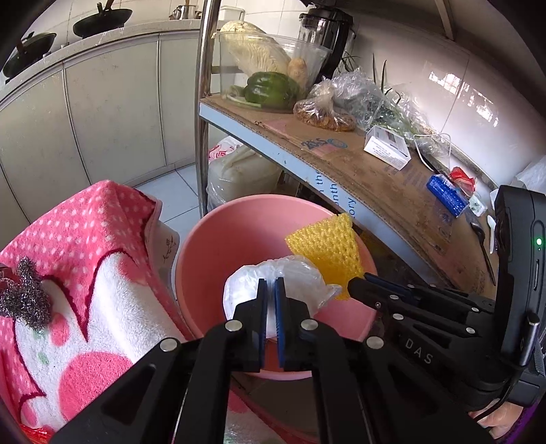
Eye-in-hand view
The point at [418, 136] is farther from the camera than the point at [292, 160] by 6 centimetres.
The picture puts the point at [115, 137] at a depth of 63 centimetres.
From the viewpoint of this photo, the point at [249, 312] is 9 centimetres away.
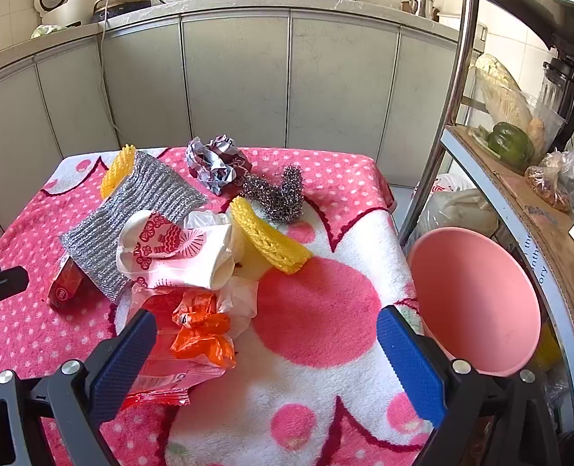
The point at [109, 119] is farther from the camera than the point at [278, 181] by 60 centimetres.
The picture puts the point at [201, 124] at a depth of 101 centimetres.
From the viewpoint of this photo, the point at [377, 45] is 77 centimetres away.
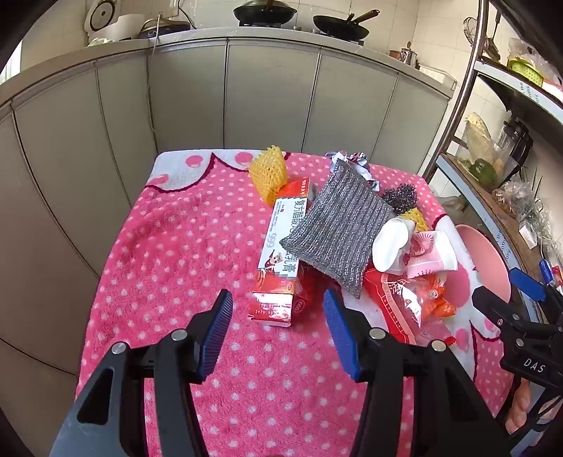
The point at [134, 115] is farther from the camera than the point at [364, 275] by 46 centimetres.
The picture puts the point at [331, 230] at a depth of 20 centimetres.
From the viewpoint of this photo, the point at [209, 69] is 68 centimetres away.
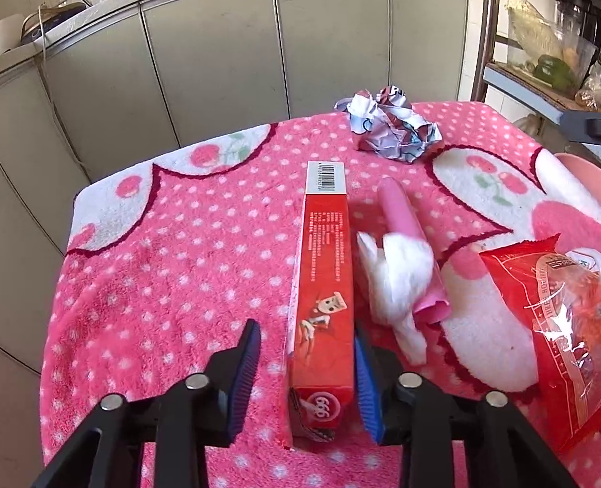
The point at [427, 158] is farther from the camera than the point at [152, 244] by 5 centimetres.
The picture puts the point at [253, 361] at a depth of 10 centimetres.
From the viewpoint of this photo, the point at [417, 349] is 13 centimetres away.
